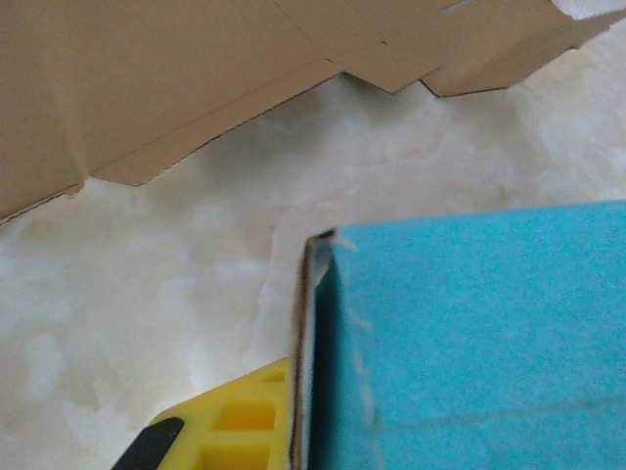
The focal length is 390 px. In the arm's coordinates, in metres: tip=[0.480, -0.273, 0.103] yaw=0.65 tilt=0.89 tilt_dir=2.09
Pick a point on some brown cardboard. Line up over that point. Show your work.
Brown cardboard: at (115, 87)
Spot straight below the gripper: (280, 394)
Offset right in the picture ≈ -0.096 m
Offset up in the picture ≈ 0.153 m
Picture right, in the arm's axes = (cos(yaw), sin(yaw)) = (cos(0.65), sin(0.65)) = (0.796, 0.605)
Picture up, in the arm's axes = (-sin(yaw), cos(yaw)) = (-0.605, 0.796)
Move = offset right × picture right + offset up × picture up = -0.096 × (0.796, 0.605) + 0.153 × (-0.605, 0.796) = (-0.169, 0.064) m
Target = tip + move = (0.480, -0.273) + (-0.169, 0.064) = (0.311, -0.209) m
Distance to move = √((-0.169)² + 0.064²) = 0.181 m
Lined up already (within 0.02 m)? 0.181 ≥ 0.02, so no
